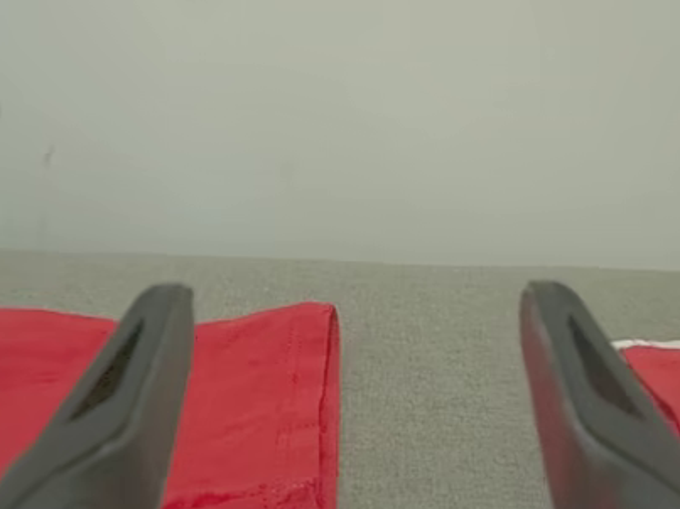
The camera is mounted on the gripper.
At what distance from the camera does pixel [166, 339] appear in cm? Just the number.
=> 9.8
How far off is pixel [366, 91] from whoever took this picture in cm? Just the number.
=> 59.8
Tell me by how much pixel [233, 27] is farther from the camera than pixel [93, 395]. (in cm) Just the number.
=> 49.1
